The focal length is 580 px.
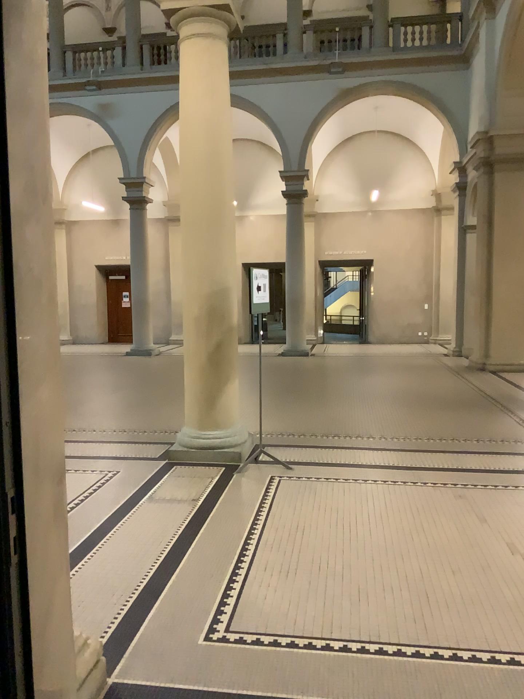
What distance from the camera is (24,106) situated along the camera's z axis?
1.37m

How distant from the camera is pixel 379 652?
2533 mm

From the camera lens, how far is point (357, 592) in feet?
9.96

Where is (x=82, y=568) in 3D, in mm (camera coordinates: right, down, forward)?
(-1039, 1312, 3361)

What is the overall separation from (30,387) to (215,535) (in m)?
2.58

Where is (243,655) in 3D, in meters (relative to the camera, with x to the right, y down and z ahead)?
(-0.08, 1.37, 2.53)

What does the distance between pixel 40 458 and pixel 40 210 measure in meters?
0.72

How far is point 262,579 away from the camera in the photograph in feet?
10.5

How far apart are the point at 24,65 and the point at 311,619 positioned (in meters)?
2.57

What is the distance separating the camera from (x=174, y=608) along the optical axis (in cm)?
290

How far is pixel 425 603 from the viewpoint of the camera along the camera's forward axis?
2.93 m

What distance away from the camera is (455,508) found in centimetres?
420

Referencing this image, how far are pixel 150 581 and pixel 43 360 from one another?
6.60 ft

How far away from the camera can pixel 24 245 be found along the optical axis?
58.3 inches

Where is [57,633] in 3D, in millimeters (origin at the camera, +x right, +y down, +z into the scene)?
(-618, 885, 1758)

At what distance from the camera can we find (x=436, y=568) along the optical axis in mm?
3307
